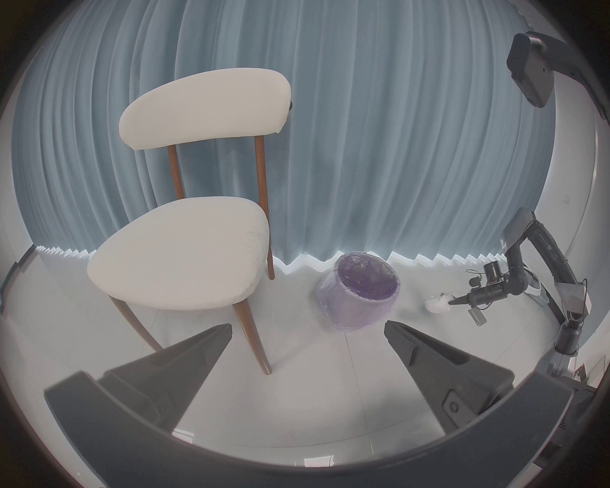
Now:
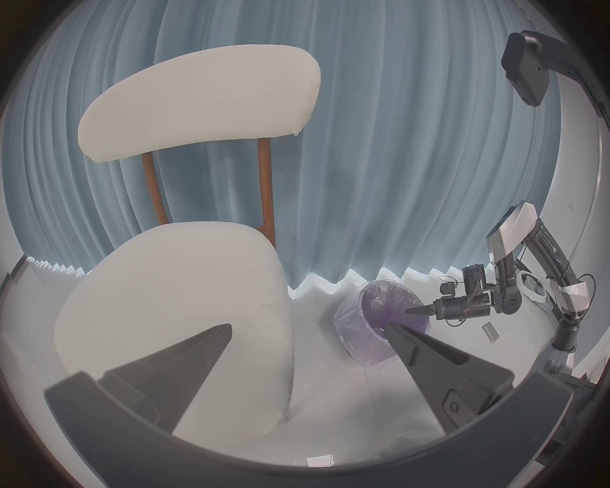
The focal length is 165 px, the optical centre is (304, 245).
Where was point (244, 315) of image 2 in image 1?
[236, 236]
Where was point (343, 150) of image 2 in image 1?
[325, 144]
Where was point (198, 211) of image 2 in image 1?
[208, 193]
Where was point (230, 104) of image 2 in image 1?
[234, 113]
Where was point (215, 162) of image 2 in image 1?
[222, 154]
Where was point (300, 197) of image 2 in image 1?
[289, 182]
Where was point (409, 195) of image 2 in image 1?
[384, 181]
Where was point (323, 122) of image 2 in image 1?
[308, 122]
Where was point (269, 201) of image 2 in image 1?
[263, 183]
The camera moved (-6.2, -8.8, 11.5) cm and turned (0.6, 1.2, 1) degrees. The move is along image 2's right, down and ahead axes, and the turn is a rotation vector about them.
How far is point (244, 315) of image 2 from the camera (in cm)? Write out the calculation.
In image 1: (236, 236)
Lens distortion: too large to triangulate
Estimated depth ≈ 16.7 cm
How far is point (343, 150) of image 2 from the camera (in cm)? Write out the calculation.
In image 1: (325, 144)
Lens distortion: too large to triangulate
Estimated depth ≈ 46.8 cm
